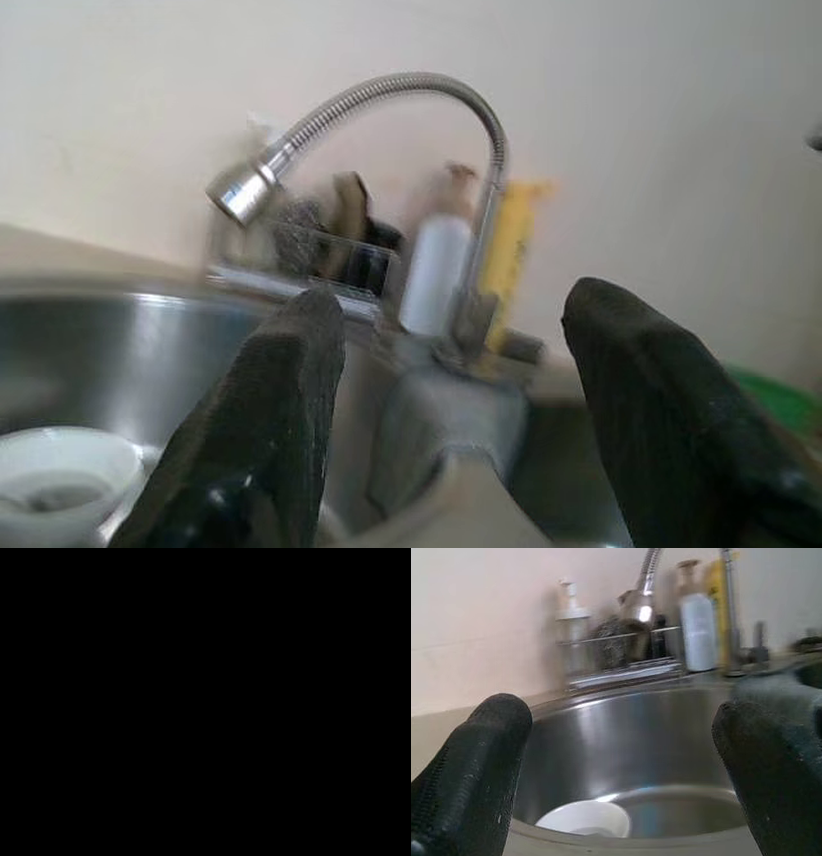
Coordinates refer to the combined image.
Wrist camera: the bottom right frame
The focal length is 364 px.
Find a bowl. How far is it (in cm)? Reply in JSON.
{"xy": [585, 819], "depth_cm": 49.1}
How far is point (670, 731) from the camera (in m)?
0.583
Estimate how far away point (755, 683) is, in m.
0.522
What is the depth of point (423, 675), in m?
0.620
